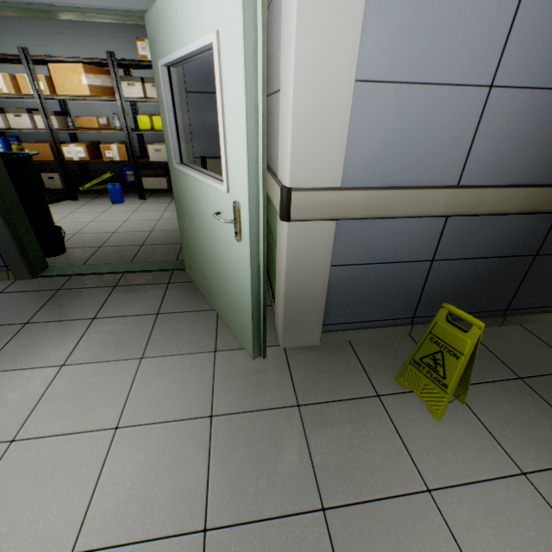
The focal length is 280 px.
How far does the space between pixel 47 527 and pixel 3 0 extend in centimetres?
305

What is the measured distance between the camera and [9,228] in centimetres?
253

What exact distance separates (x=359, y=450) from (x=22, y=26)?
7429mm

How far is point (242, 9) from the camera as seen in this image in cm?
100

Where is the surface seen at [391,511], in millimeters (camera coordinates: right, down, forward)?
(498, 1021, 1194)

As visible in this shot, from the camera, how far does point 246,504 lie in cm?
121

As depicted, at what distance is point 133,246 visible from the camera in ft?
11.6

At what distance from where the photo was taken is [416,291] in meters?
1.98

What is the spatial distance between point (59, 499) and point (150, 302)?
1488 mm

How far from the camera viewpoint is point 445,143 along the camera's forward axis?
1490mm

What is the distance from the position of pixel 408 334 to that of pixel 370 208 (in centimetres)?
116

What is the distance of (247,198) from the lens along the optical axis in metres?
1.34

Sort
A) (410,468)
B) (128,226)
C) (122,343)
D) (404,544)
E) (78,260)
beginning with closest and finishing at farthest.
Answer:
(404,544), (410,468), (122,343), (78,260), (128,226)

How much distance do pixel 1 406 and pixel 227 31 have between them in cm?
227

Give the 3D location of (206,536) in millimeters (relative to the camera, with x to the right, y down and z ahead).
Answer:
(-280, 1050, 1114)

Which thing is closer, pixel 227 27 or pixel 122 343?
pixel 227 27

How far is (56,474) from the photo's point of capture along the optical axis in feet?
4.24

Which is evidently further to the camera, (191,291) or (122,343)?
(191,291)

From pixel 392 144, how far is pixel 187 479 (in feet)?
6.37

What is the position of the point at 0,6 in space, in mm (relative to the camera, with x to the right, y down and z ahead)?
(-1842, -1801, 1845)

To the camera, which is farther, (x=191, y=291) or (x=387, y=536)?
(x=191, y=291)

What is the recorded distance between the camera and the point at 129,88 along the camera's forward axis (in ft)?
15.2

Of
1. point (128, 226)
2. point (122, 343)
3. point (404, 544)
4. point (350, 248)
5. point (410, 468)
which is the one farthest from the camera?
point (128, 226)
